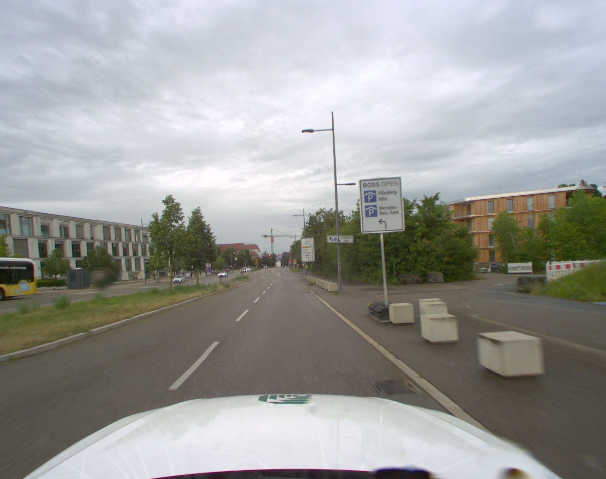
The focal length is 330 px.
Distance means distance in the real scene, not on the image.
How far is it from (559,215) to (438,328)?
37479 millimetres

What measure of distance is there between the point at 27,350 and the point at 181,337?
2951 mm

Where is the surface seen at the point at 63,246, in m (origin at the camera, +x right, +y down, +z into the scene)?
(-49.03, 1.36, 63.58)

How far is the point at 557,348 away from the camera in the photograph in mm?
5503

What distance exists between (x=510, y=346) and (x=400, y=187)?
649cm

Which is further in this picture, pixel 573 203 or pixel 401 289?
pixel 573 203

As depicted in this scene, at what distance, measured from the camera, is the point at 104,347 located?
6.47m

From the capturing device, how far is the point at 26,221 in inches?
2205

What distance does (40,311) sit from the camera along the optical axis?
39.5 feet

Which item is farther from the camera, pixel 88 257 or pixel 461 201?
pixel 461 201

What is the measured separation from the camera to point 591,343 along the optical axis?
223 inches

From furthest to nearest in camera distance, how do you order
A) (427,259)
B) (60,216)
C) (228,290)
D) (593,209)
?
(60,216)
(593,209)
(228,290)
(427,259)

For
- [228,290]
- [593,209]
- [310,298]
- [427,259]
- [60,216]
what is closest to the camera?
[310,298]

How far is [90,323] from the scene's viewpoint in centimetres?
850

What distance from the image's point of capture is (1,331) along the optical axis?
7345mm

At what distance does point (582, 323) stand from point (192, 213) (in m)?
27.4

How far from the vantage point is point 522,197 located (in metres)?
64.0

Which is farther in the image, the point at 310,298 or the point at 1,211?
the point at 1,211

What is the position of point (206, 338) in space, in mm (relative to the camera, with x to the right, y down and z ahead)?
(-2301, 2300, 7371)

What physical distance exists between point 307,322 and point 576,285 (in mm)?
10393

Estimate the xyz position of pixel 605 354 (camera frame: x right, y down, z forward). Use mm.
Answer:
(4504, 1718, 5093)

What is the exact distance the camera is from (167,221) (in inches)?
878

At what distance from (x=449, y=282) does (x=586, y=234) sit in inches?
808
